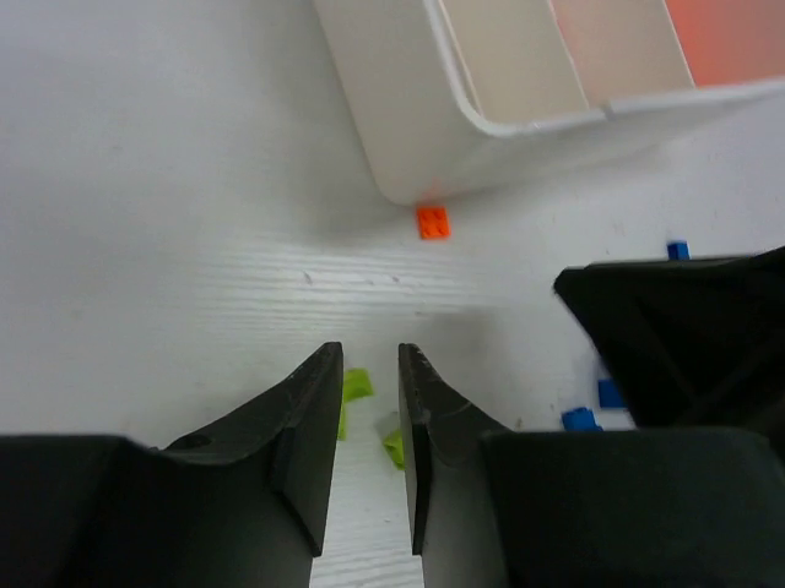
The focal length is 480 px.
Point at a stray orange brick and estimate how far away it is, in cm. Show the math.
Pixel: (432, 217)
Edge pixels: (432, 207), (435, 238)
Apparent span = sqrt((435 - 432)^2 + (238 - 207)^2) = 31 px
Actual span ≈ 1.7 cm
Distance from the camera = focal length * actual span / apparent span = 480 * 1.7 / 31 = 26.3 cm
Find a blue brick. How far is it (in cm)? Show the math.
Pixel: (579, 419)
Edge pixels: (562, 418), (594, 418)
Apparent span = 594 - 562 = 32 px
Actual span ≈ 1.7 cm
Distance from the camera = focal length * actual span / apparent span = 480 * 1.7 / 32 = 25.5 cm
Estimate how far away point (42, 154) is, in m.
0.18
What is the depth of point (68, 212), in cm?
18.1
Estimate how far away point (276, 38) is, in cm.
22.9
